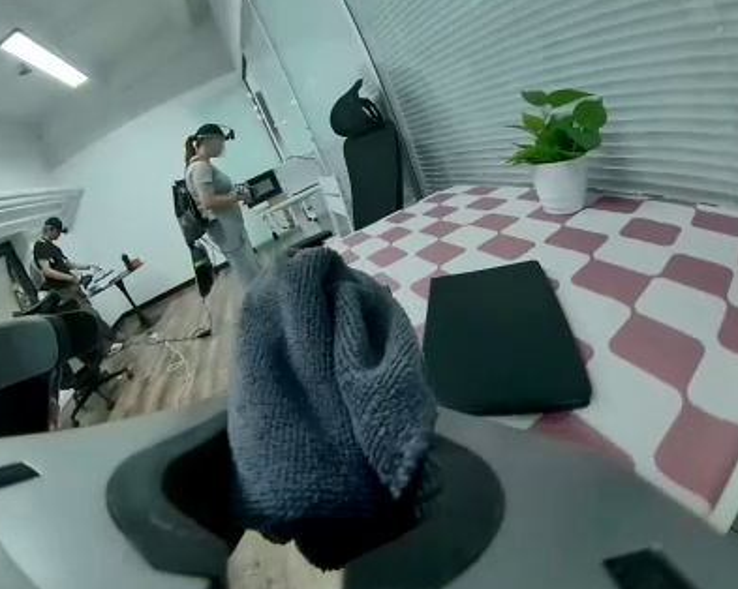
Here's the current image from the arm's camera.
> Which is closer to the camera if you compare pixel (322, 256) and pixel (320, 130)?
pixel (322, 256)
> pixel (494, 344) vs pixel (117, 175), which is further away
pixel (117, 175)
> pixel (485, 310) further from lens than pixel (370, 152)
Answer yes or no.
No
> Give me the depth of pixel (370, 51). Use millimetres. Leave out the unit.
804
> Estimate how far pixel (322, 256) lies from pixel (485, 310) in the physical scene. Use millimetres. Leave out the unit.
286
